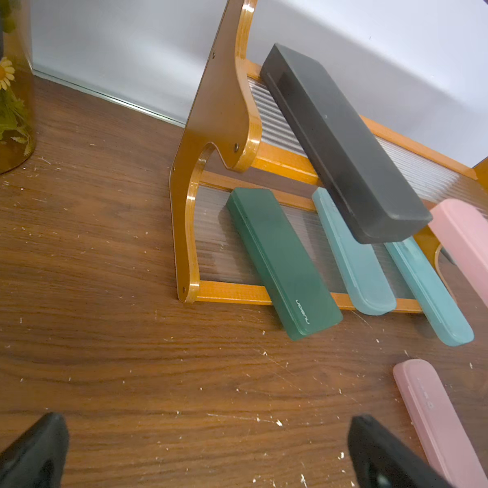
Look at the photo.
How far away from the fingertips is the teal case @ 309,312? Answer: The gap is 0.231 m.
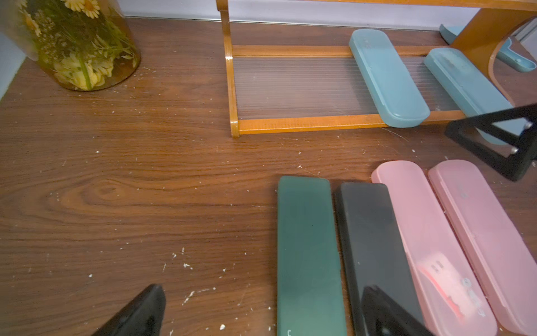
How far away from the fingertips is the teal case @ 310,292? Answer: The gap is 0.129 m.
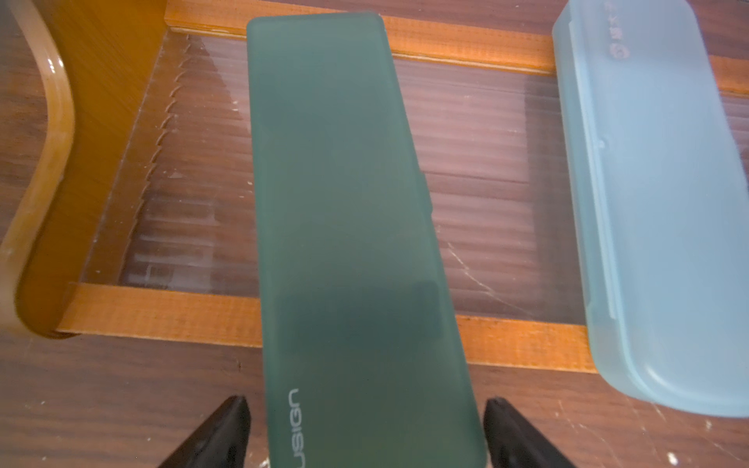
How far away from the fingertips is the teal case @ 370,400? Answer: The gap is 0.012 m.
